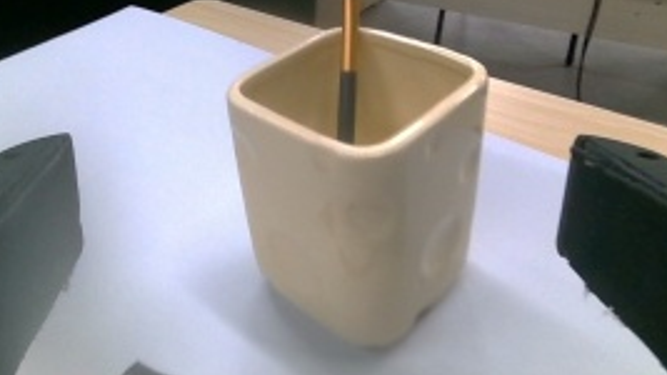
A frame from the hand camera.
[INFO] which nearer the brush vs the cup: the cup
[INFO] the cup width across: 9.7 centimeters
